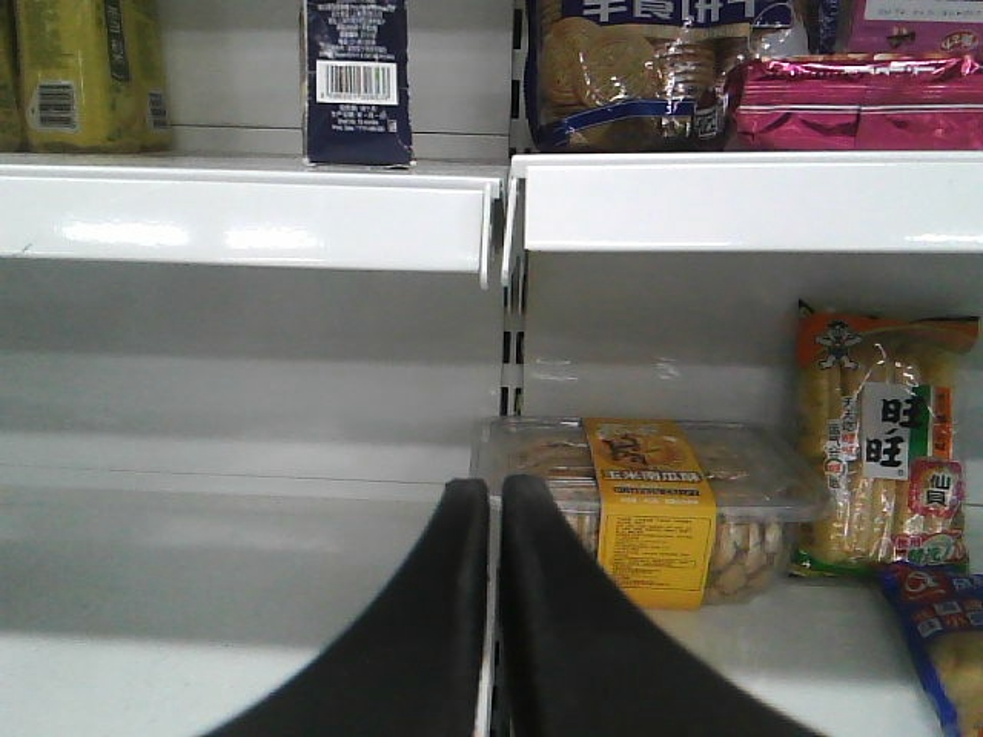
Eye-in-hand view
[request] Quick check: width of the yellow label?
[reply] Around 7.4 centimeters.
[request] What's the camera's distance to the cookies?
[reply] Around 29.6 centimeters.
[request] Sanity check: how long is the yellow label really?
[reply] Around 14.1 centimeters.
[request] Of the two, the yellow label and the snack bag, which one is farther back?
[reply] The snack bag.
